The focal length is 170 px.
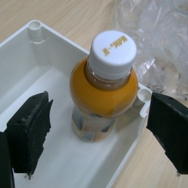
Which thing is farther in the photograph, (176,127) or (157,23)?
(157,23)

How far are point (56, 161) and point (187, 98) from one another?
0.707 feet

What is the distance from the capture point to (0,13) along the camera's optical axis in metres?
0.344

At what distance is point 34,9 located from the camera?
357mm

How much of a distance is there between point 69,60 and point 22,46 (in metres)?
0.070

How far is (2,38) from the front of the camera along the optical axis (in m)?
0.314

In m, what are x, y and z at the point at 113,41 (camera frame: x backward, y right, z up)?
(-0.110, 0.013, 0.033)

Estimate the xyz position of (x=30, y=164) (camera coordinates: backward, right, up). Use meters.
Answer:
(-0.071, -0.027, -0.030)

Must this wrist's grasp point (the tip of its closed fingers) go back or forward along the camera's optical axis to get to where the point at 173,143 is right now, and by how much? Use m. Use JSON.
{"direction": "back", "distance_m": 0.032}

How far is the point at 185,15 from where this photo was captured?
0.243 meters

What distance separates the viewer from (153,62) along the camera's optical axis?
27.5 centimetres

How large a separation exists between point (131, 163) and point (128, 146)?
0.031 metres

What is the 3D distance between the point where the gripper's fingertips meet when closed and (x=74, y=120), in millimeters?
108

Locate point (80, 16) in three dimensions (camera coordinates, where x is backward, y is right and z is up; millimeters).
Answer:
(-360, -28, 166)

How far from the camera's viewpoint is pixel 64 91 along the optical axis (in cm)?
27.6

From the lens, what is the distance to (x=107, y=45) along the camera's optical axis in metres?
0.108

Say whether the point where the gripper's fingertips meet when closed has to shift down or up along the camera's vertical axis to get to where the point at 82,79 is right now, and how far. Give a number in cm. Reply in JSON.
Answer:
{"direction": "up", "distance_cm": 1.9}

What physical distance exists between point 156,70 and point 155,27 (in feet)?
0.219

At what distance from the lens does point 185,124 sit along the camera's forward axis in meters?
0.074

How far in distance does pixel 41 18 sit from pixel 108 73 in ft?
0.990

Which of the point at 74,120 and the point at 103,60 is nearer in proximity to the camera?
the point at 103,60

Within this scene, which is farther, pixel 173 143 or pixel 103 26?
pixel 103 26

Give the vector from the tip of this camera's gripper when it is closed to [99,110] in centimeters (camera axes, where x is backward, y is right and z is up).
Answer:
(-2.0, 0.1, -0.6)

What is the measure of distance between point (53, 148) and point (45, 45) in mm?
152

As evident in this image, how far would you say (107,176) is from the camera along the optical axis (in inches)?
8.43

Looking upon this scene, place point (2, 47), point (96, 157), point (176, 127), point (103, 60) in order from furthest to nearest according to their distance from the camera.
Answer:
point (96, 157) > point (2, 47) > point (103, 60) > point (176, 127)

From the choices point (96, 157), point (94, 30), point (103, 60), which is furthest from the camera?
point (94, 30)
